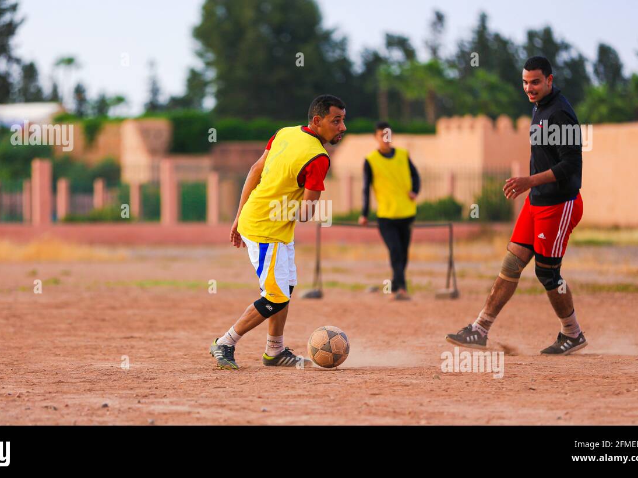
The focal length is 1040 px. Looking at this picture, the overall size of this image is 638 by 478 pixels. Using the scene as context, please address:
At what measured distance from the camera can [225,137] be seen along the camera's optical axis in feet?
165

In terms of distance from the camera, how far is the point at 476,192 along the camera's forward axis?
107 ft

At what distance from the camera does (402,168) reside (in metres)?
13.1

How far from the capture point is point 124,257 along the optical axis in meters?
23.4

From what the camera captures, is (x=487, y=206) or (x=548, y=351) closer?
(x=548, y=351)

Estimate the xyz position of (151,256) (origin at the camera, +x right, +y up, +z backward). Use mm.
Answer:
(-3965, -413, -24590)

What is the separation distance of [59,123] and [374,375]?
1806 inches

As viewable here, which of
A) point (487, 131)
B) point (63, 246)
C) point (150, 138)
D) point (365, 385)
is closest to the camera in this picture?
point (365, 385)

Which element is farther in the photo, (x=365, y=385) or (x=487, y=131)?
(x=487, y=131)

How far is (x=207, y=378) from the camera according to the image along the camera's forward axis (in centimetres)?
709

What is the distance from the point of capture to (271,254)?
24.0ft

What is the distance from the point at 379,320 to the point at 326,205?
20885mm

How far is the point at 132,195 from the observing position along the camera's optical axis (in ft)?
104

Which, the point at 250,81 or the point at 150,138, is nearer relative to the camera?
the point at 150,138

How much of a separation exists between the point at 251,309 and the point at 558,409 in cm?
251

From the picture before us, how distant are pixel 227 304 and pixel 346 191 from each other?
18787 millimetres

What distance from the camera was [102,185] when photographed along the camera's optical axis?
32978mm

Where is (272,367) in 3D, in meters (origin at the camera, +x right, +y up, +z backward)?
(-0.34, -0.95, -7.71)

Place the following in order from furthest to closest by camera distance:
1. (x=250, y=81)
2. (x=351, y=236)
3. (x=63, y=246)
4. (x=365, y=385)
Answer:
(x=250, y=81), (x=351, y=236), (x=63, y=246), (x=365, y=385)

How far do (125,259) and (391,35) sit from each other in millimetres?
52787

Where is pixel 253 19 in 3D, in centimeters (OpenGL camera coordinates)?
(-432, 1452, -6893)

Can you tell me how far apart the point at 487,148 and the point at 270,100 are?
34.3 m

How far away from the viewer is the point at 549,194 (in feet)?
26.0
